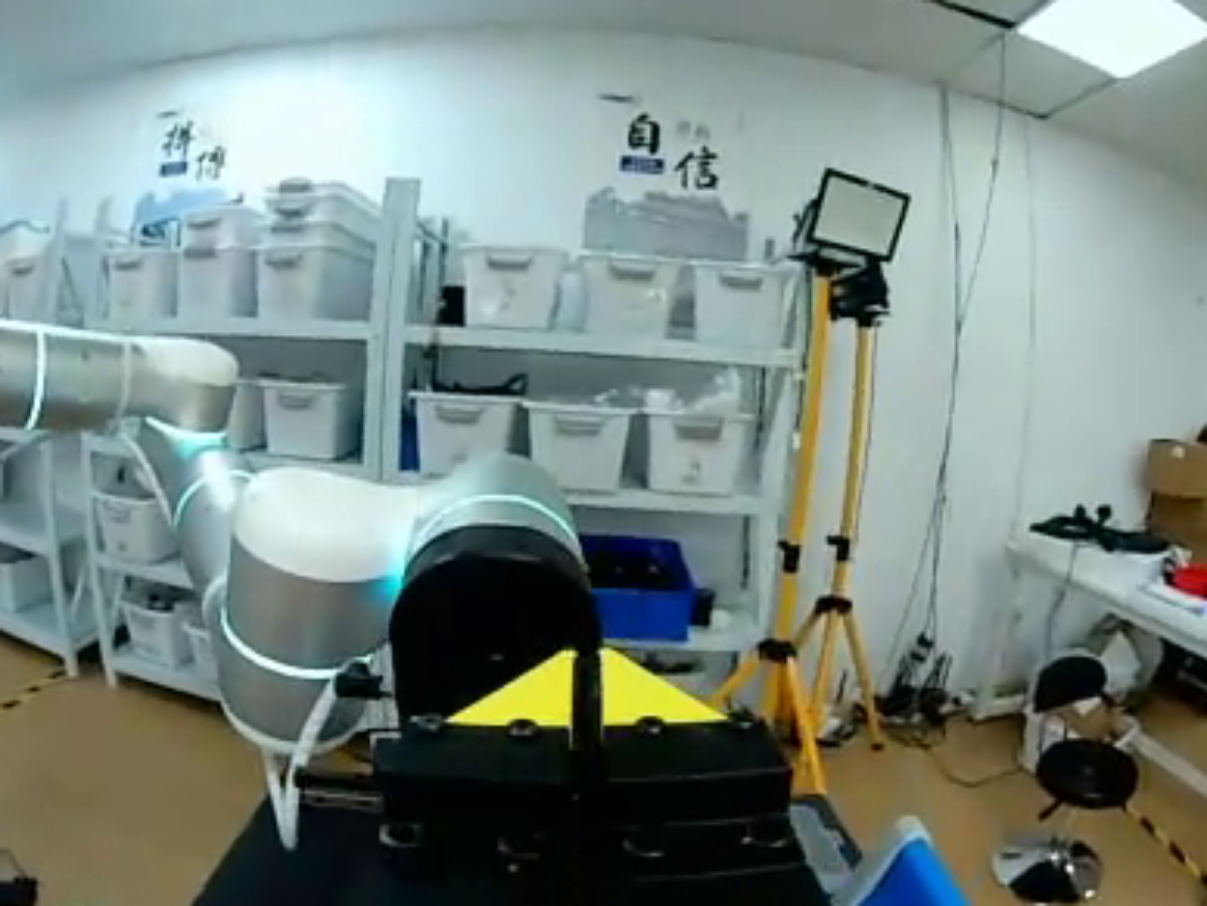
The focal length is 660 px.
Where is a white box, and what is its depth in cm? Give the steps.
Location: (465, 424)
Endpoints: (418, 434), (511, 434)
Size in pixels = 511 - 418 = 93 px
Physical size ~ 25.9 cm
Distance from the camera = focal length * physical size / size in pixels = 660 * 25.9 / 93 = 183.8 cm
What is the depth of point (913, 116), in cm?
227.5
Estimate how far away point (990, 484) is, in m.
2.361
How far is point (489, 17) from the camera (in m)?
2.183
